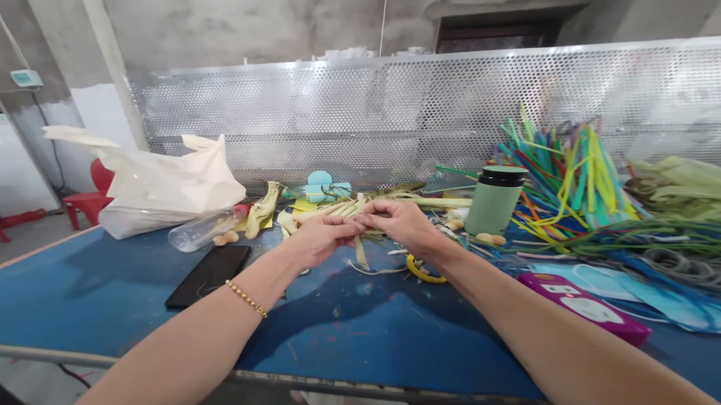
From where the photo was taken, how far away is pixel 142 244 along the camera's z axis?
398mm

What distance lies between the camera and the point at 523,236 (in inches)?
22.99

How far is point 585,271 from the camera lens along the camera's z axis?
16.93 inches

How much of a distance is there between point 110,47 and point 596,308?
306.8cm

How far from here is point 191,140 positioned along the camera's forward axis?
1.100 ft

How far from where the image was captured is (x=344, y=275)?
14.72 inches

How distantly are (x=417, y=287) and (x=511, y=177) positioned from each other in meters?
0.32

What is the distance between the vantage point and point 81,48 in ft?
4.08

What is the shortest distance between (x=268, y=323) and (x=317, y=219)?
0.18 metres

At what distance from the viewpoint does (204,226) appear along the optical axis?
445mm

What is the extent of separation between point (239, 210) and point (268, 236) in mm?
134

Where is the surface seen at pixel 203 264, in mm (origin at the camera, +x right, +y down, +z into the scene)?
(-281, 150, 365)

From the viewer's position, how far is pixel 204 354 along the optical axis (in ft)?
0.63

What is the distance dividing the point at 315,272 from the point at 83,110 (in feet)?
10.10

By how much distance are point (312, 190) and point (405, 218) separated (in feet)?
1.37

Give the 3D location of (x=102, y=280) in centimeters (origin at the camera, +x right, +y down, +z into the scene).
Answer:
(-40.8, 16.8, 28.5)

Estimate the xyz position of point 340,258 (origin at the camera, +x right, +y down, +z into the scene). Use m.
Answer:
(-0.040, 0.132, 0.423)

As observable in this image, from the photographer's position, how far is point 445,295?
0.36 metres
